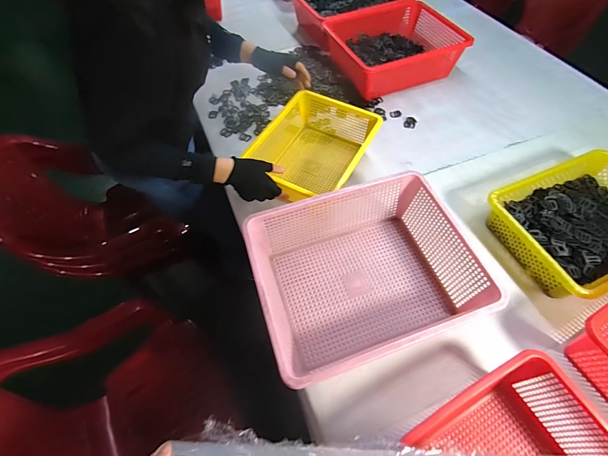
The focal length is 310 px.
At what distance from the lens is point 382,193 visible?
0.656 meters

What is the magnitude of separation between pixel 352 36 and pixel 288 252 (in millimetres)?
793

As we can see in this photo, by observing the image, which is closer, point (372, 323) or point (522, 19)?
point (372, 323)

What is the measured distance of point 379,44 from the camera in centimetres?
101.9

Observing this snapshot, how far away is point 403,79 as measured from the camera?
907mm

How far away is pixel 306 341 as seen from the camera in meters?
0.585

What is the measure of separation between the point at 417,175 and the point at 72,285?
217.5 centimetres

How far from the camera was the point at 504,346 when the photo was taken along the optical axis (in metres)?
0.581

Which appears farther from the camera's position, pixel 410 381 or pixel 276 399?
pixel 276 399

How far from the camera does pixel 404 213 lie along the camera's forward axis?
70.1 cm

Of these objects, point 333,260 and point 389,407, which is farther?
point 333,260

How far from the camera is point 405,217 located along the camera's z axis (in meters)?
0.704

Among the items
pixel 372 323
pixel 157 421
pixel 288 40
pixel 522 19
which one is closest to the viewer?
pixel 372 323

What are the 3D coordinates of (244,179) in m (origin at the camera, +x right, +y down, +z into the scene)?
(-0.122, -0.100, 0.640)

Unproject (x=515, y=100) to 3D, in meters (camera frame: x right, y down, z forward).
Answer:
(0.642, -0.388, 0.930)

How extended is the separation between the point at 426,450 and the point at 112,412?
80.9 centimetres

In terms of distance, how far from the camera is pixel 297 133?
2.850 ft

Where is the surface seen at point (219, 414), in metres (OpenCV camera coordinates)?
(-0.223, 0.489, 0.836)

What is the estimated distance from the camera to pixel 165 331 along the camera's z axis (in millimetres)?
924

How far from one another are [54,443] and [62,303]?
1506 millimetres

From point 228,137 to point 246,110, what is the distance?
0.126m

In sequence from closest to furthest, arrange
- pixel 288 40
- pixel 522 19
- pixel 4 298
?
1. pixel 288 40
2. pixel 522 19
3. pixel 4 298

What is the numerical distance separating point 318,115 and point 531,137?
59.4 centimetres
